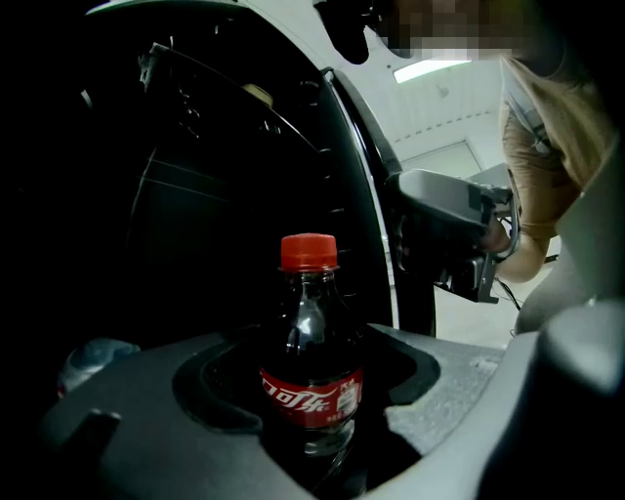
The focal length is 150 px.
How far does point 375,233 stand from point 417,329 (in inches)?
6.48

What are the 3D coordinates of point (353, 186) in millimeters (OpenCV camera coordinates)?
(67, -105, 225)

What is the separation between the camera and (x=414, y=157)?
7.365 ft

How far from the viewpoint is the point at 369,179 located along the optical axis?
0.733ft

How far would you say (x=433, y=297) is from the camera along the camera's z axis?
18.3cm

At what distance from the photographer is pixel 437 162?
192.4cm

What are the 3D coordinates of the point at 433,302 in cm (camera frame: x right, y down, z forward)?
(18.5, 8.0, 18.2)

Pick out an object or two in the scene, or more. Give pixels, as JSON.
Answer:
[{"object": "soda bottle", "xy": [311, 382]}]

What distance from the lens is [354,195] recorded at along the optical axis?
8.74 inches

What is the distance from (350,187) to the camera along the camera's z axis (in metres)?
0.227

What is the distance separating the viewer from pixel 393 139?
7.575 ft

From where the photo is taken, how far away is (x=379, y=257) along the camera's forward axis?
20.0 centimetres
